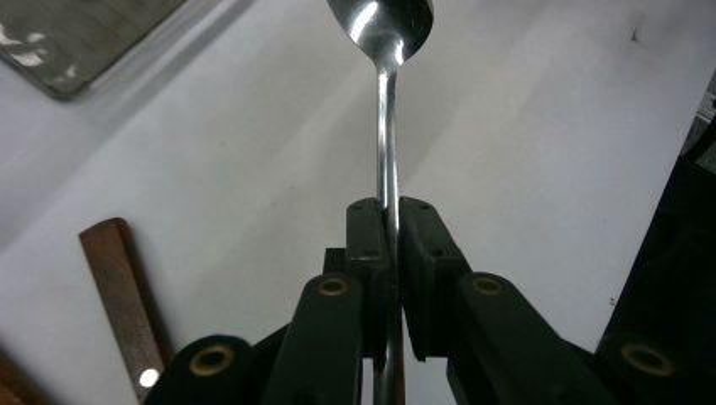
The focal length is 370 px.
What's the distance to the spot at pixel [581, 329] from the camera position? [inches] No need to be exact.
6 inches.

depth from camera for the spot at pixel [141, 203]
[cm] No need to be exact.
15 centimeters.

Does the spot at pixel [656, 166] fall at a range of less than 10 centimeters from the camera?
No.

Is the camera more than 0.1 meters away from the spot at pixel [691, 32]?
Yes.

